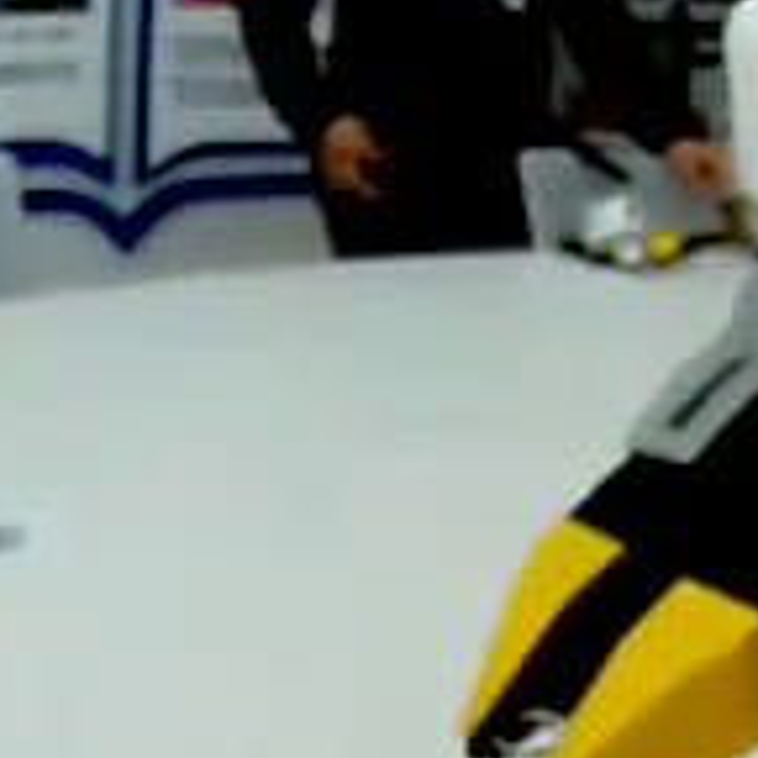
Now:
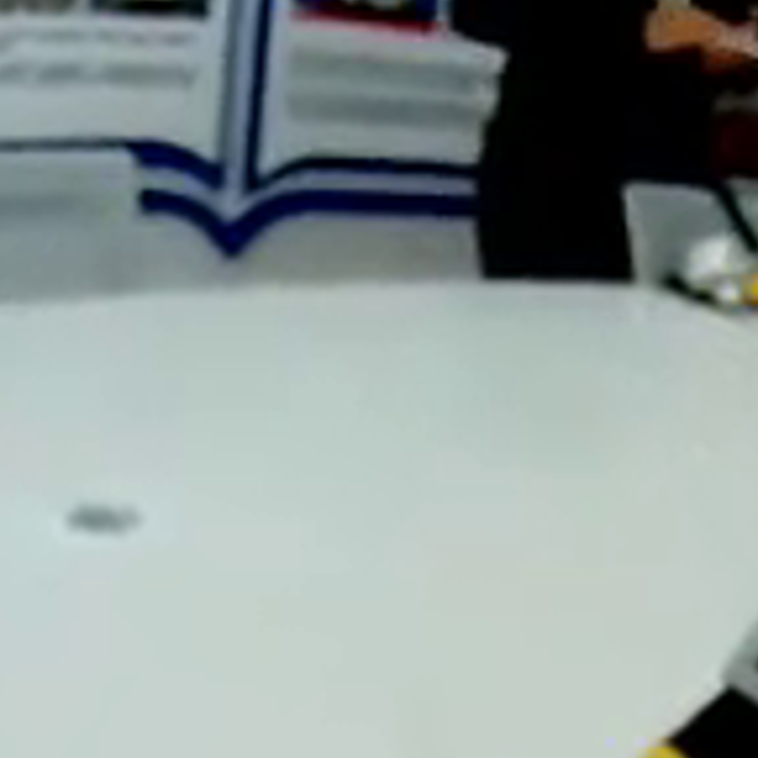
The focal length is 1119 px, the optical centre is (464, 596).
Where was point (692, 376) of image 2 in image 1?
[592, 334]
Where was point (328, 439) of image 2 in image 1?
[226, 430]
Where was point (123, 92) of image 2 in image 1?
[9, 92]
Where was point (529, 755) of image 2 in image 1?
[446, 747]
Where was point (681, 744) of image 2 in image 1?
moved
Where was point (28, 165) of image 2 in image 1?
out of view
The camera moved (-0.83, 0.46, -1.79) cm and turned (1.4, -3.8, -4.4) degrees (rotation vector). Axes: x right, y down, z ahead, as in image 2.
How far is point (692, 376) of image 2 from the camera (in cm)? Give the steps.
Same point in image 1: (592, 334)
Lens distortion: small
Corrected for the turn = (592, 334) rotated by (-1.4, 3.8, 4.4) degrees = (686, 374)
Disparity in x = 686 - 692 = -6 px, too small to triangulate
Estimated depth ~ 99.5 cm
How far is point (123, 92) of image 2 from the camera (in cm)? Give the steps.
Same point in image 1: (9, 92)
Lens distortion: too large to triangulate
Estimated depth ~ 200.6 cm
